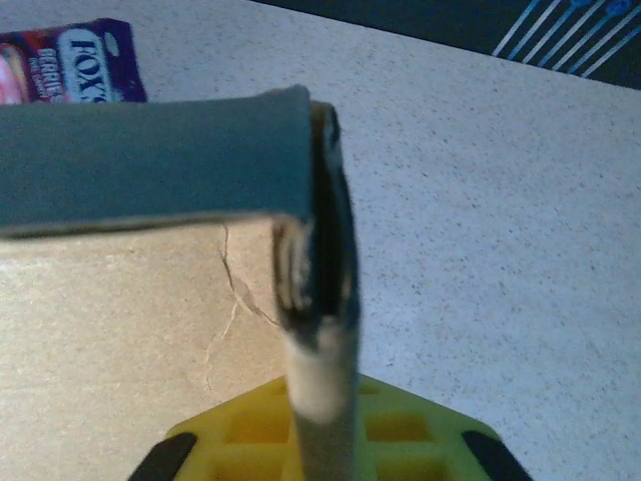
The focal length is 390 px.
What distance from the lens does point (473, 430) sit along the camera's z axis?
0.063 metres

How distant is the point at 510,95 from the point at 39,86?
0.456m

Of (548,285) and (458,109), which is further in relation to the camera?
(458,109)

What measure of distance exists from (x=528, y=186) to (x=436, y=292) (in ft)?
0.508

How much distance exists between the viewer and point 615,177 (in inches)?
16.60

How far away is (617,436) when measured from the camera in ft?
1.161

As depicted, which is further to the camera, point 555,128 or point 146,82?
point 555,128

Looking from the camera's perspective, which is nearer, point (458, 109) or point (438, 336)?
point (438, 336)

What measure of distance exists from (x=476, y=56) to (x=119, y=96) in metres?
0.371

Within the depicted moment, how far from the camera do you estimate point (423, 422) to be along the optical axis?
6.8 centimetres

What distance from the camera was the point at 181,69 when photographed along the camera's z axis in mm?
380

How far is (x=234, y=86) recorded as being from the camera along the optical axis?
1.259ft

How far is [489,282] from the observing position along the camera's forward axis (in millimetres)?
372

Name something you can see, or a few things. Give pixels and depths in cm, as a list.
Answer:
- purple candy packet (75, 60): 33.4 cm

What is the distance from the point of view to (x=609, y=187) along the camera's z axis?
0.417 meters

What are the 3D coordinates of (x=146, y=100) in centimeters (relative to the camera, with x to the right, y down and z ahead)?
(-16.4, -13.5, 36.5)

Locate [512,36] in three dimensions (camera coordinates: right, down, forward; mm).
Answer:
(201, -220, 411)

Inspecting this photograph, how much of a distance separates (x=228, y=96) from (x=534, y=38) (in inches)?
12.74
